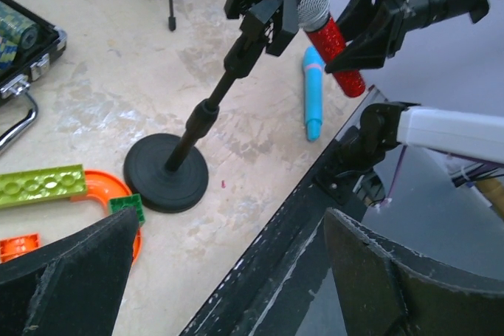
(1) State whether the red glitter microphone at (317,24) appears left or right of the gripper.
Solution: right
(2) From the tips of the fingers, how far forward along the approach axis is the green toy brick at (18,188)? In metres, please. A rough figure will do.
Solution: approx. 0.11m
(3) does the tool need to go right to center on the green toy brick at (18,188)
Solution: no
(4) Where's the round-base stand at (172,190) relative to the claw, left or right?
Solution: left
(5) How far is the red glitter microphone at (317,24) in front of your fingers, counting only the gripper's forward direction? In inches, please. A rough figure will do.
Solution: approx. 12in
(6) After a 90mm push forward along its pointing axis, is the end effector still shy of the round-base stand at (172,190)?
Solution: yes
